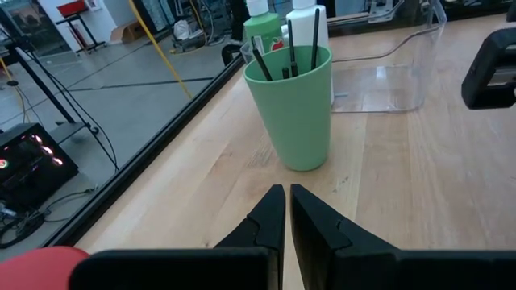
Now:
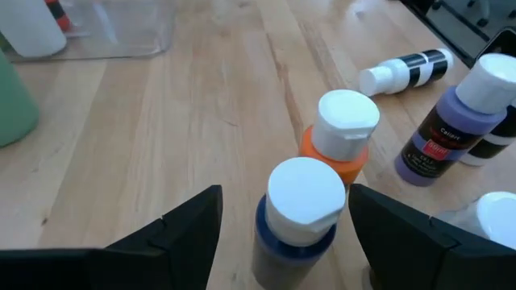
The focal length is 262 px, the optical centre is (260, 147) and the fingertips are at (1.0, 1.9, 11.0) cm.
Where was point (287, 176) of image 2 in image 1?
out of view
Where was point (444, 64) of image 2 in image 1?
out of view
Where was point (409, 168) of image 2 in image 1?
out of view
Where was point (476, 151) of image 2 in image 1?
out of view
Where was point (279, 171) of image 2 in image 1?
out of view
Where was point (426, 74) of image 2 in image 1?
out of view
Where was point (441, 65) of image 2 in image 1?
out of view
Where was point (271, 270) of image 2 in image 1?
out of view
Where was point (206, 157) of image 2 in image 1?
[498, 208]
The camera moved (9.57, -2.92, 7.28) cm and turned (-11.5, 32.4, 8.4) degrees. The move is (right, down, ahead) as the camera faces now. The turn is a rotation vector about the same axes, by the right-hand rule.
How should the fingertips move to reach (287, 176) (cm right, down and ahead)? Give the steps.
Match in image 1: out of view, so can't triangulate
Depth by eye ≈ 9.2 cm
Right of the camera = (x − centre x) × depth / focal length = (287 − 260) × 9.2 / 262 = 0.9 cm
Down from the camera = (y − centre y) × depth / focal length = (176 − 147) × 9.2 / 262 = 1.0 cm
From the fingertips = (right, down, depth) − fingertips = (0.9, 1.0, 9.2) − (1.0, 1.9, 11.0) = (-0.1, -0.9, -1.8) cm
Between the fingers? maybe
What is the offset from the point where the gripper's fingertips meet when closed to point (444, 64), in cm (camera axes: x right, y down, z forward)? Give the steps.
Match in image 1: out of view, so can't triangulate
Depth by eye ≈ 26.6 cm
Right of the camera ≈ 19.0 cm
Down from the camera ≈ -8.6 cm
From the fingertips = (right, down, depth) − fingertips = (19.0, -8.6, 26.6) − (1.0, 1.9, 11.0) = (18.0, -10.5, 15.6) cm
Between the fingers? no
